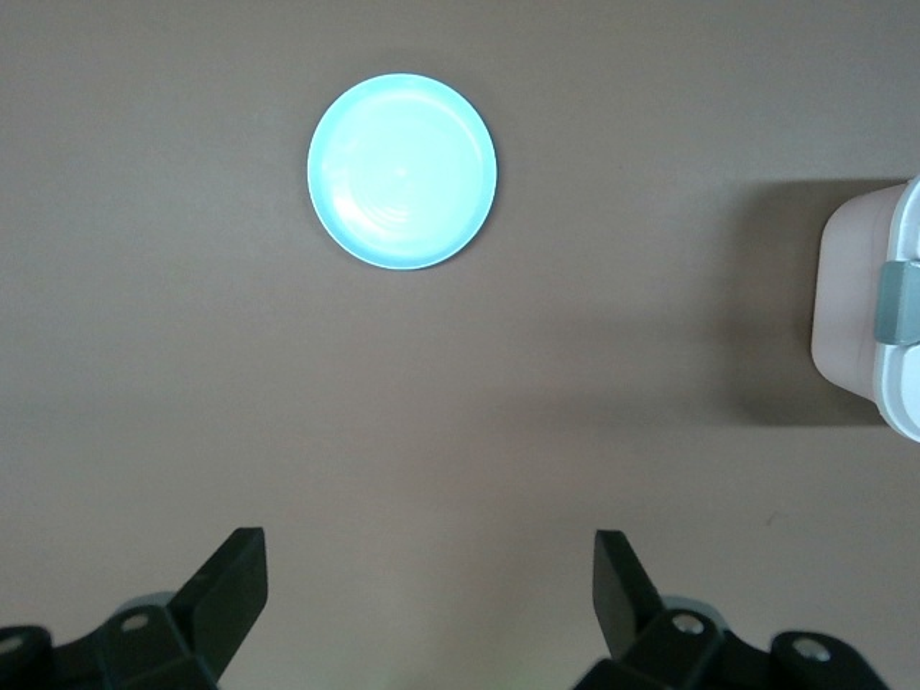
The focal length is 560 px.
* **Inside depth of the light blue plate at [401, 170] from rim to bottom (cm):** 1.3
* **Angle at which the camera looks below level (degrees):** 82
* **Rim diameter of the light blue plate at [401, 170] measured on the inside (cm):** 17.3
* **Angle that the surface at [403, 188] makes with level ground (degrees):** 2
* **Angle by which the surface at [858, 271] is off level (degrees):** 82
